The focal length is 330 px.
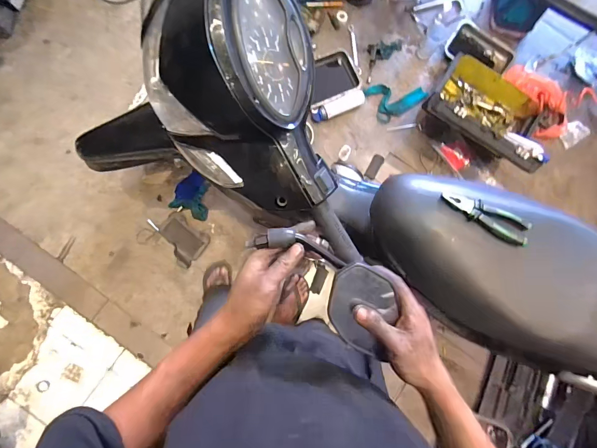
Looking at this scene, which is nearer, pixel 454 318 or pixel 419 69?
pixel 454 318

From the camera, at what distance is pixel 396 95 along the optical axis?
1690 millimetres

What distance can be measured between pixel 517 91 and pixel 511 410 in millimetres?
1454

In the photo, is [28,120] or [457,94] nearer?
[28,120]

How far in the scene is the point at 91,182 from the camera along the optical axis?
1.461 meters

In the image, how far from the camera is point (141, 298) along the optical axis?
4.645 feet

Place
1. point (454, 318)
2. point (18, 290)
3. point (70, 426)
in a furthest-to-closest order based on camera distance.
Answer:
point (18, 290) > point (454, 318) > point (70, 426)

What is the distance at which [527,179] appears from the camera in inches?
64.36

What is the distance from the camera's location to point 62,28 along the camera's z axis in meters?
1.460

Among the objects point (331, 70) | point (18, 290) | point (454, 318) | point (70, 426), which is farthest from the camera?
point (331, 70)

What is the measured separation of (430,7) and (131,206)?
1804mm

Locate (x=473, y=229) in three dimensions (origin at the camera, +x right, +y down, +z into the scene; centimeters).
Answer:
(34.1, 1.0, 64.8)

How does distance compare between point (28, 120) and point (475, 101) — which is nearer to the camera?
point (28, 120)

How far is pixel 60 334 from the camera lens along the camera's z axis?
1.402 meters

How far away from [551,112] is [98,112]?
227.3 centimetres

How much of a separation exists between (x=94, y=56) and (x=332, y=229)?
5.017 ft

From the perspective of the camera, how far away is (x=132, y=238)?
4.646 ft

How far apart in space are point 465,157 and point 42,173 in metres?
1.937

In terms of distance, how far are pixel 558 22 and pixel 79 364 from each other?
9.263 feet

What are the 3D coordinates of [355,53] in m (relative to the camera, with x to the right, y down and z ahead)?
(0.289, -0.862, 1.662)

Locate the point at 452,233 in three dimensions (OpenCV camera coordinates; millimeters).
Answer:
(311, 18, 671)

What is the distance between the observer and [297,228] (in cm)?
39.4

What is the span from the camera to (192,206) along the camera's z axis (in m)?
1.428
